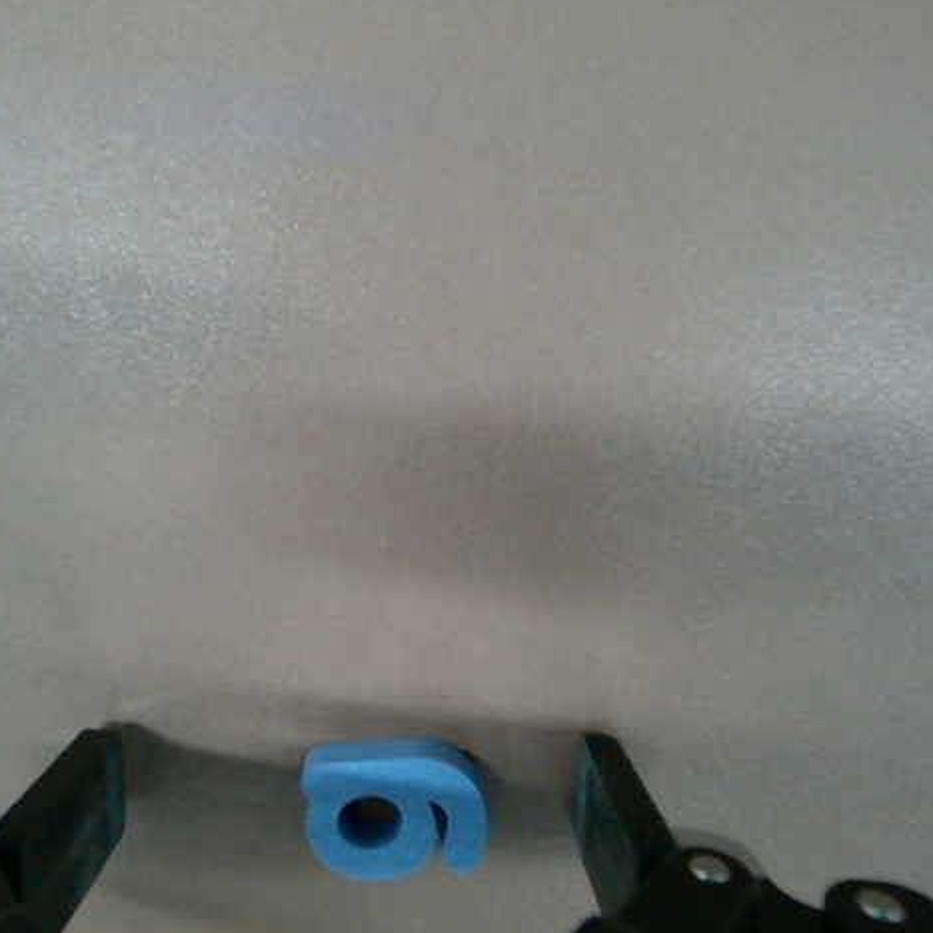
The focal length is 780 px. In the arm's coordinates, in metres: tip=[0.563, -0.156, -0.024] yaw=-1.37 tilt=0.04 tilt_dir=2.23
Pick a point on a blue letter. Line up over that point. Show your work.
Blue letter: at (394, 808)
Where the gripper would land: (351, 772)
Gap right in the image ≈ 0.010 m
Gap up in the image ≈ 0.002 m
Image right, in the arm's axes = (cos(yaw), sin(yaw)) = (cos(-1.37), sin(-1.37)) = (0.199, -0.980)
Image up, in the arm's axes = (-sin(yaw), cos(yaw)) = (0.980, 0.199)
Move = gap right · image right + gap up · image up = 0.010 · (0.199, -0.980) + 0.002 · (0.980, 0.199) = (0.004, -0.009) m
New position = tip + move = (0.563, -0.156) + (0.004, -0.009) = (0.567, -0.165) m
Length of the move = √(0.004² + (-0.009)²) = 0.010 m
Lined up before moving (within 0.02 m)? 0.010 < 0.02, so yes
